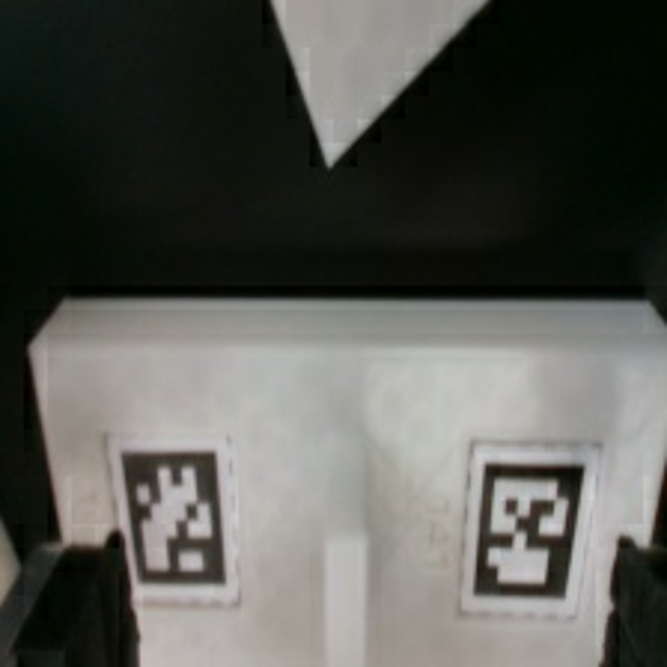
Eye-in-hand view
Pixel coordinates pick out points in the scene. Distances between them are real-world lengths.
If I drew a straight line from the spot at <165, 93> to the spot at <522, 605>, how long would it be? No need to be exact.
4 inches
How long would a straight line from the spot at <602, 227> to the spot at <257, 93> be?
A. 3 inches
B. 6 inches
A
Any idea how far the spot at <602, 257> is from the spot at <382, 308>? No need to be exact.
2 inches
Find the depth of the spot at <650, 337>. No need to be exact.
4 inches
does the spot at <382, 308> sit further than 8 inches away from the lens
A. No
B. Yes
A
Camera-to-spot at <602, 227> range?
A. 4 inches
B. 2 inches
A
How far back from the lens is the spot at <602, 257>?
A. 4 inches
B. 5 inches
A
Along the viewing direction, how far away is the spot at <522, 605>?
A. 4 inches
B. 28 inches
C. 8 inches
D. 15 inches
A
